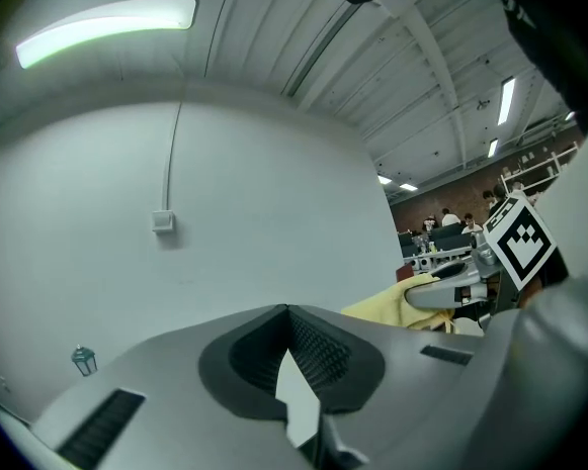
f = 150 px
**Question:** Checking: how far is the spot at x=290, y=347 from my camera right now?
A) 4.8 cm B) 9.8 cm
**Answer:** B

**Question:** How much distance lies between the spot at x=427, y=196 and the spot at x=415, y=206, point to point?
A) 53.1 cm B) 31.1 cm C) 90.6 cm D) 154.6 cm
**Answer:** A

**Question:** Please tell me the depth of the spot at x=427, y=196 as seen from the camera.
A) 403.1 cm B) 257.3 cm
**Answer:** A

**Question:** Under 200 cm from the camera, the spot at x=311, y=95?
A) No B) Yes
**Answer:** B

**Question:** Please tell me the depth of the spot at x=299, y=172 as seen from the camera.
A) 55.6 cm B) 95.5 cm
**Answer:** B

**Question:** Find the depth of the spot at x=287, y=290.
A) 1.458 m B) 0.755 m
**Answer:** B

